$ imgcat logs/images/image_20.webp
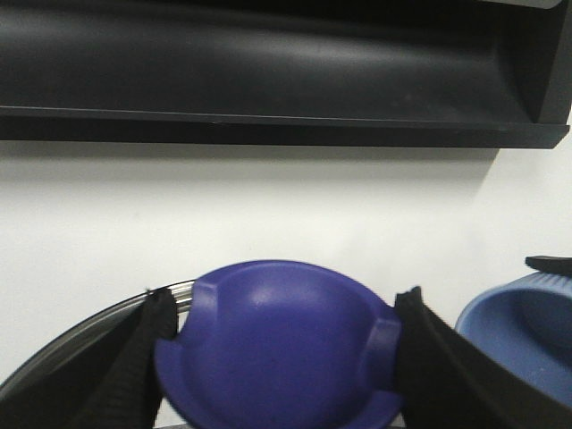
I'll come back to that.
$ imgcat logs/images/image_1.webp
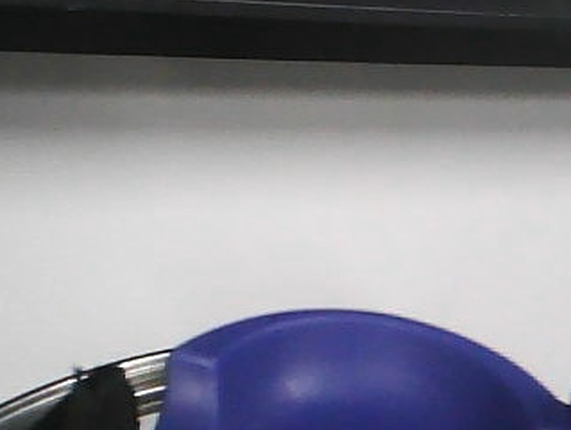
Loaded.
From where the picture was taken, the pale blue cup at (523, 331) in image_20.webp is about 11 inches away.
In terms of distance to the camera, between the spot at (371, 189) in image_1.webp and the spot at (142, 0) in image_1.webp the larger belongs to the spot at (371, 189) in image_1.webp.
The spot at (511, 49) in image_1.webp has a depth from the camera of 15 inches.
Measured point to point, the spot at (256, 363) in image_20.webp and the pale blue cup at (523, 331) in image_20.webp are 9 inches apart.
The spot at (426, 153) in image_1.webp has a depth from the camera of 18 inches.
